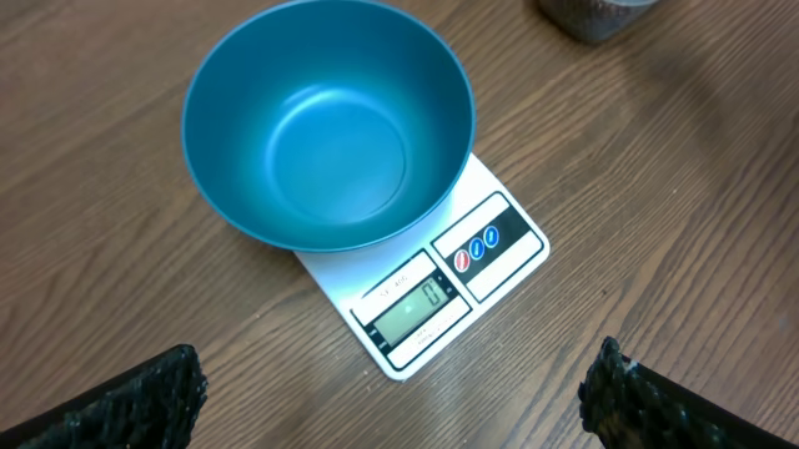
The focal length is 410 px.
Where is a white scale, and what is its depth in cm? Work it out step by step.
Position in the image: (412, 287)
Edge pixels: (345, 321), (511, 197)
Size in the image = √((511 - 345)² + (321 - 197)²) = 207 px
Physical size ≈ 15.1 cm
Distance = focal length · physical size / size in the image = 410 · 15.1 / 207 = 29.9 cm
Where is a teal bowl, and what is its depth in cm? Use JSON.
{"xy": [328, 124], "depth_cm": 30.2}
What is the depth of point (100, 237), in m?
0.309
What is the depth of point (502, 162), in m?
0.337
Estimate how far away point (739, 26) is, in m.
0.388
